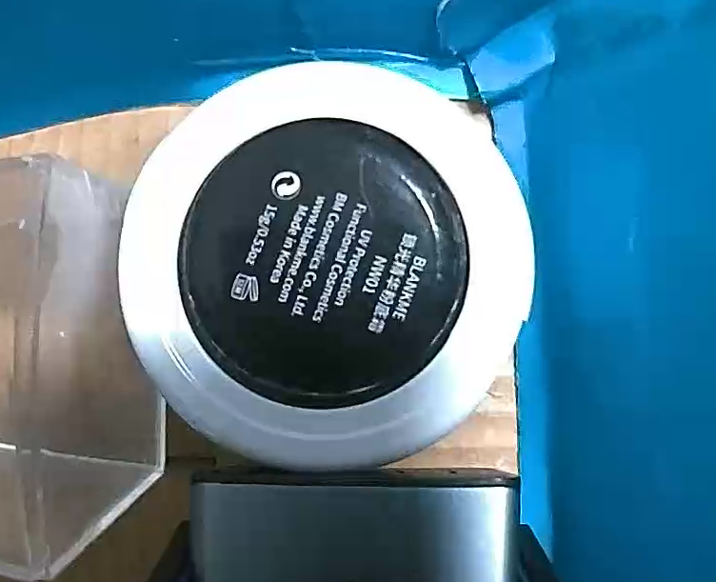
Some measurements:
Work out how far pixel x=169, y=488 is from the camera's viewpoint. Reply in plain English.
Its depth is about 4.8 in.
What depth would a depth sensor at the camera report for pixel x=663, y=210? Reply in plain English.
It's 3.5 in away.
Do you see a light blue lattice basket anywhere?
no
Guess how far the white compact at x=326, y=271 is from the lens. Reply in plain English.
3.4 in.
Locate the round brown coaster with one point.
This image doesn't seem to have a round brown coaster in it.
